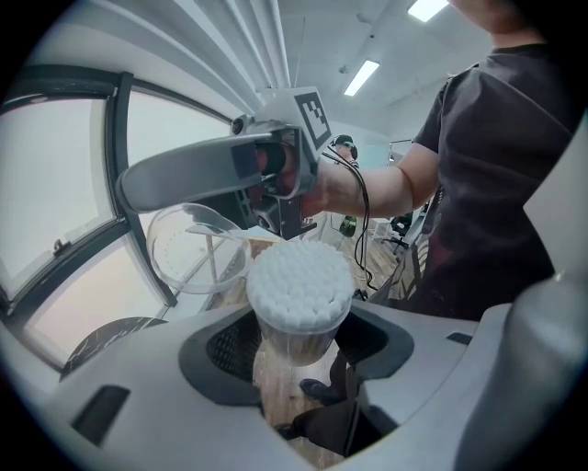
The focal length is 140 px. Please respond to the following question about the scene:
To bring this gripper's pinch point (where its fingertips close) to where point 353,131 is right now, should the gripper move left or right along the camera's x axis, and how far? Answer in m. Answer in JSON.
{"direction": "right", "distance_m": 1.472}

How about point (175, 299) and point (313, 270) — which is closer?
point (313, 270)

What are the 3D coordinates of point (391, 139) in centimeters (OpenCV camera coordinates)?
(269.2, -265.6, 296.7)

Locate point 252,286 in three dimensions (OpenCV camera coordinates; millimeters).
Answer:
(-20, 24, 61)

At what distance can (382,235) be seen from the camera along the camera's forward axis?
2626mm

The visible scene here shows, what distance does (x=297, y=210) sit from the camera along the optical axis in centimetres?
13.9

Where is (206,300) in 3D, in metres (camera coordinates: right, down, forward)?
(-0.792, 0.587, 1.049)

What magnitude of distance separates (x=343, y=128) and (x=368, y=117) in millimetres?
819

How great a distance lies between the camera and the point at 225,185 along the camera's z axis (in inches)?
3.04

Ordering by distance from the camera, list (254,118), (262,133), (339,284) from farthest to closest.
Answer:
(254,118) > (262,133) > (339,284)

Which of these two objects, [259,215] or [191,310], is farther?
[191,310]

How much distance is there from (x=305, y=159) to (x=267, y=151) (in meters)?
0.030

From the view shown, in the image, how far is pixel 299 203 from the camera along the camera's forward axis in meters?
0.137

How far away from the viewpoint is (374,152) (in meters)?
3.161

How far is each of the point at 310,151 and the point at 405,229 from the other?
2.880 meters

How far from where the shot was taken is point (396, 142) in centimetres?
289.2

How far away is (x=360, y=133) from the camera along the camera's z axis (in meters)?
2.945

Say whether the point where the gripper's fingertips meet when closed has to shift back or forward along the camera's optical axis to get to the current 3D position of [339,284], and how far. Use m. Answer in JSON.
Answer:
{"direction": "back", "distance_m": 0.050}

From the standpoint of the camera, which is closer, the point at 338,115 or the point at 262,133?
the point at 262,133

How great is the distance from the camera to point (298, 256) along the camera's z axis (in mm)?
71

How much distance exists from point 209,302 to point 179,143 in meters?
1.442

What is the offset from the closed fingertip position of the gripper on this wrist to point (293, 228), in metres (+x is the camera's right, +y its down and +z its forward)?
(-0.010, -0.060, 0.035)

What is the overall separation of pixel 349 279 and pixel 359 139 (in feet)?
13.807

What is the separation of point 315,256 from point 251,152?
0.250 ft

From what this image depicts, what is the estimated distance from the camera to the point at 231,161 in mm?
74

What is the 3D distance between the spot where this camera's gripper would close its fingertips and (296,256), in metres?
0.058

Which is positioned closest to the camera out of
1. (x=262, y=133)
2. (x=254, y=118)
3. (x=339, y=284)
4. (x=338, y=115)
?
(x=339, y=284)
